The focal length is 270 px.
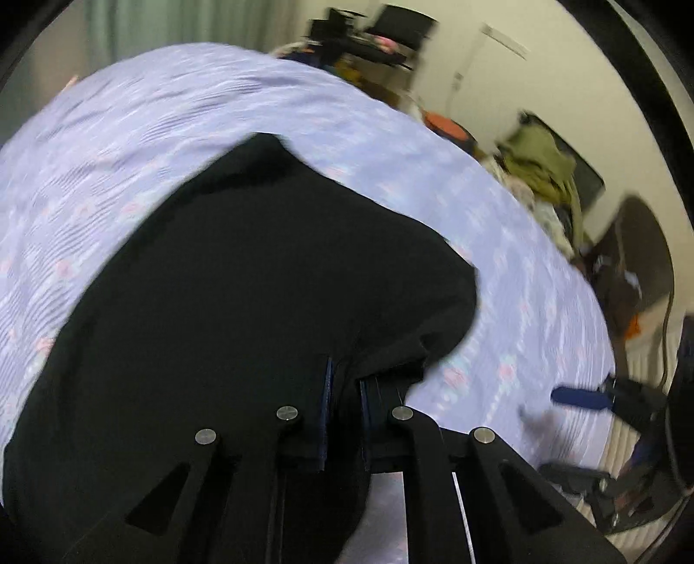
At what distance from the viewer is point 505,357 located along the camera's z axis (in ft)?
0.71

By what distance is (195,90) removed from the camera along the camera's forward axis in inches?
11.38

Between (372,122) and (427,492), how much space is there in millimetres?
446

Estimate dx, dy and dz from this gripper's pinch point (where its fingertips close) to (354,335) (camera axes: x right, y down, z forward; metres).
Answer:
(0.007, -0.008, 0.041)

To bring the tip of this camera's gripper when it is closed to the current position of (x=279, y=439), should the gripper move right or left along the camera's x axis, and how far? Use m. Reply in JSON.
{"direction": "left", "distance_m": 0.018}

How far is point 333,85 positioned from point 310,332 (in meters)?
0.51

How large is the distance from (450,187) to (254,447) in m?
0.37

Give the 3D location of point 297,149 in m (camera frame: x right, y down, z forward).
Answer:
(-0.054, -0.166, 0.270)

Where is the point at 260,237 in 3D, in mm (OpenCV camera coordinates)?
(-62, -41, 184)

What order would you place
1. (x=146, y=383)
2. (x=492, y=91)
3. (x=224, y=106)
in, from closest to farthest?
1. (x=146, y=383)
2. (x=224, y=106)
3. (x=492, y=91)

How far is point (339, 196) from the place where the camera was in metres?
0.23

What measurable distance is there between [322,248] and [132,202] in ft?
0.61

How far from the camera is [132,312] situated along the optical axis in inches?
5.27

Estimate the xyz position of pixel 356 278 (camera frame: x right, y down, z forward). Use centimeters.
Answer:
(0.8, -1.1, 19.2)

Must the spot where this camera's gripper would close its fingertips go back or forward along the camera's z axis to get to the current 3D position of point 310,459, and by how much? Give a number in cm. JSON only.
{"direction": "back", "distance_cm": 7.1}

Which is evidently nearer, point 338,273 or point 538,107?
point 338,273

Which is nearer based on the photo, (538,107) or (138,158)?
(138,158)

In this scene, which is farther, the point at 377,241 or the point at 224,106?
the point at 224,106

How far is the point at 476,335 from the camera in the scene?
22.1 cm

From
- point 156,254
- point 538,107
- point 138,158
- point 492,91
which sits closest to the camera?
point 156,254

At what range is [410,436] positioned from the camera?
0.217 feet

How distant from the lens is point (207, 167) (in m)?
0.20

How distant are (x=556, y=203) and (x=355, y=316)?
1.57m

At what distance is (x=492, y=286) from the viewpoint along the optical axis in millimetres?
258

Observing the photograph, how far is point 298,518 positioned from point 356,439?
66mm

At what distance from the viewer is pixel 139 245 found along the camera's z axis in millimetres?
154

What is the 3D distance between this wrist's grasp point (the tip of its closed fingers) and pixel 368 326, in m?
0.05
